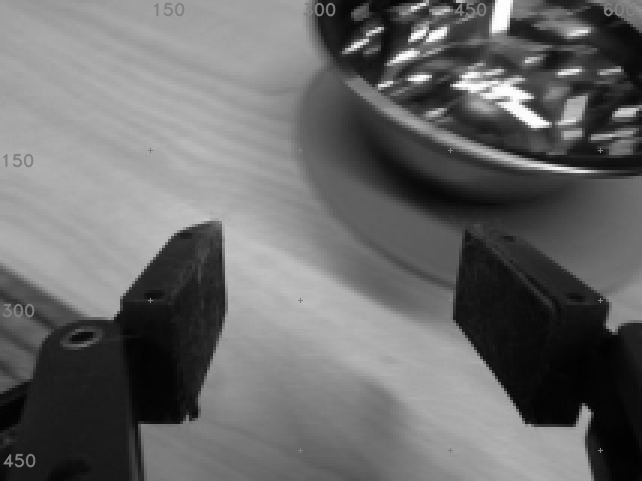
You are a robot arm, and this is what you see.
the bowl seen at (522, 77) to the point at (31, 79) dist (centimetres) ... 22.0
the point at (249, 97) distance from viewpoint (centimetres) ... 19.7
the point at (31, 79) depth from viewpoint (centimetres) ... 18.8
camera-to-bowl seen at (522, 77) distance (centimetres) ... 19.8
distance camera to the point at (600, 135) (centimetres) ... 17.3
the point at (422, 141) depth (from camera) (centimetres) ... 12.2
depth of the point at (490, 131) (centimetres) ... 18.2
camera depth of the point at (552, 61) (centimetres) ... 19.2
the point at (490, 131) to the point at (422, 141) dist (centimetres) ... 7.5
